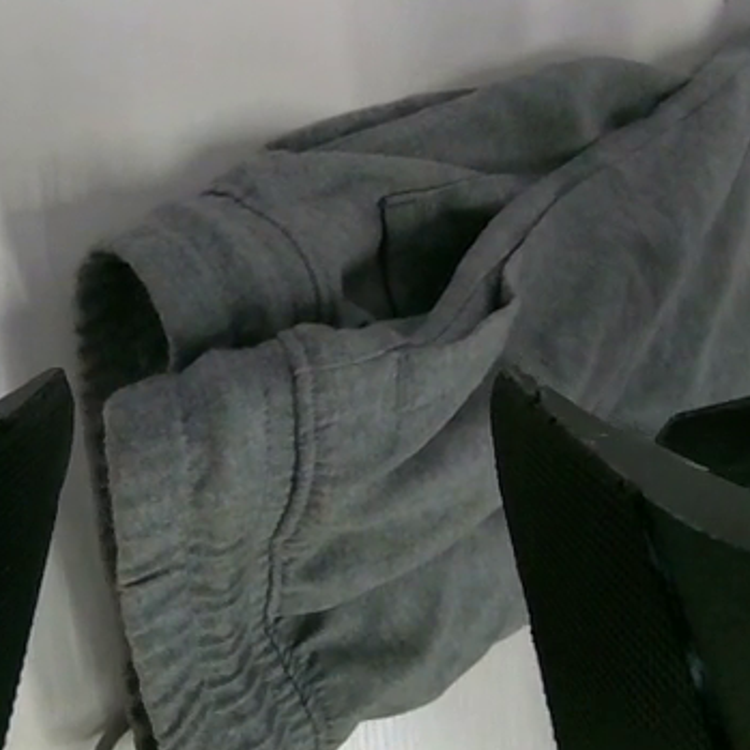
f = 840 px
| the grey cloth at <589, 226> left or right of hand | Right. |
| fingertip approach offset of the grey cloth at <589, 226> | 0.150 m. |
